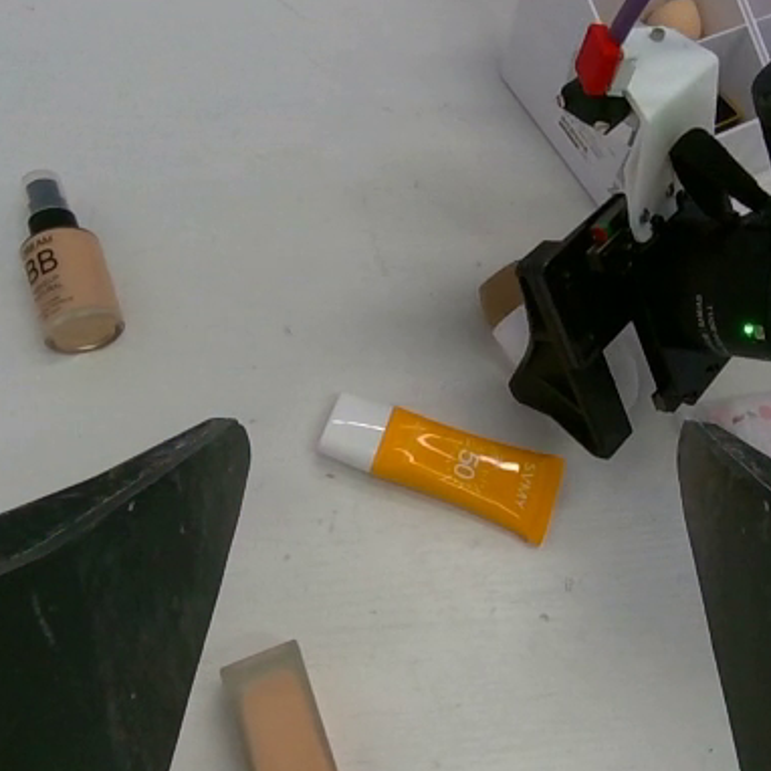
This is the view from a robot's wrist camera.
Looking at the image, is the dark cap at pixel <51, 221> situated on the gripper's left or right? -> left
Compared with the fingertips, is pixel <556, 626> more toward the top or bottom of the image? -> bottom
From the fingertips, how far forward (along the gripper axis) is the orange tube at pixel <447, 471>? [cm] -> 11.2 centimetres
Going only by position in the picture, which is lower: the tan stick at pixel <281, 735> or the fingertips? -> the tan stick at pixel <281, 735>
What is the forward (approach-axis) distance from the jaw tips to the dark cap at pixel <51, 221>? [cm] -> 20.8 centimetres
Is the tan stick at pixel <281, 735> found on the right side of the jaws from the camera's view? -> no
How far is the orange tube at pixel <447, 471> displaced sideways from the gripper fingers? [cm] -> left by 1.5 centimetres
